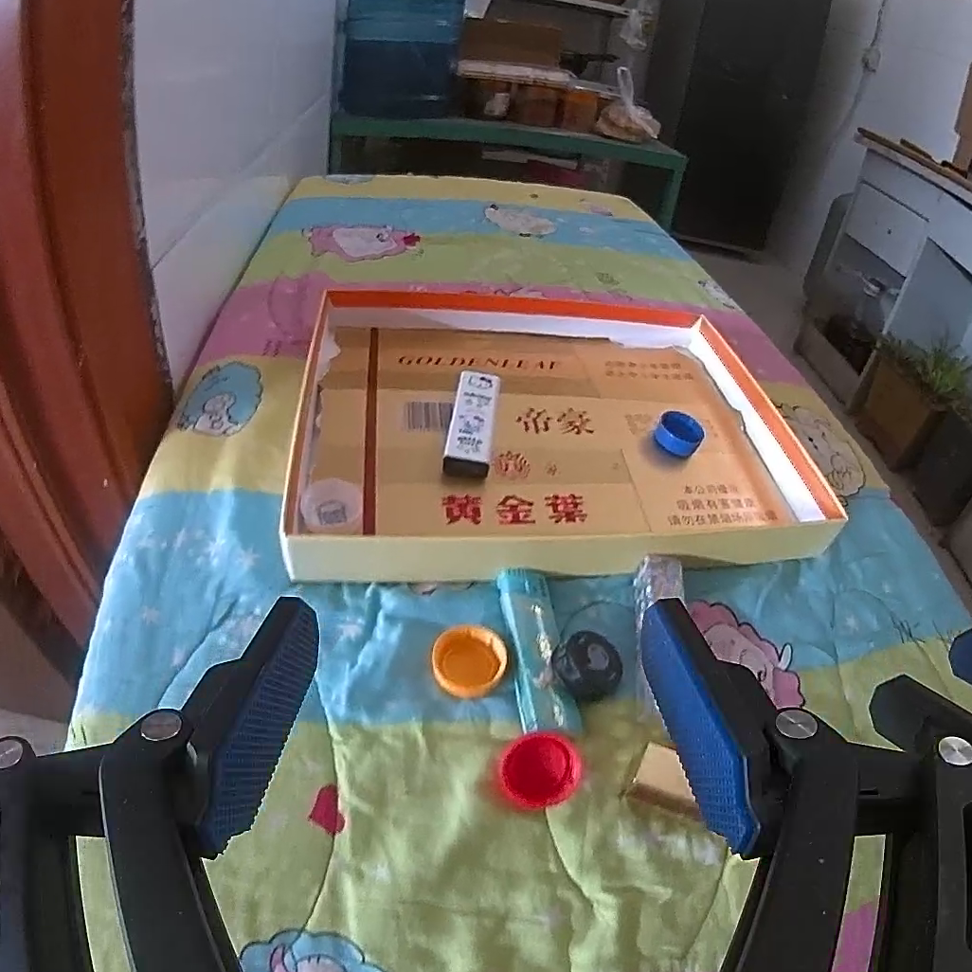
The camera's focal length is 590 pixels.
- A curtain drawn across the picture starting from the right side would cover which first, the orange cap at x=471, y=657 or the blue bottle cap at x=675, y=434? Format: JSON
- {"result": "the blue bottle cap"}
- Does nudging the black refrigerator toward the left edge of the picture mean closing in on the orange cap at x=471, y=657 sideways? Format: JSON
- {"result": "yes"}
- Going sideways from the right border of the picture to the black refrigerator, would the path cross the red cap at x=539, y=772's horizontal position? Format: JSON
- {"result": "no"}
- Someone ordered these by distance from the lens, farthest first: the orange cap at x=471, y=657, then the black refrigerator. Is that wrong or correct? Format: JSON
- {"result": "wrong"}
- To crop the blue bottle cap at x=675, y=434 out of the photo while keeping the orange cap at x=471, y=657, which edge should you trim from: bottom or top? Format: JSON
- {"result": "top"}
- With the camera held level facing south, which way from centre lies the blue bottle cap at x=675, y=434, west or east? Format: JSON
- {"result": "west"}
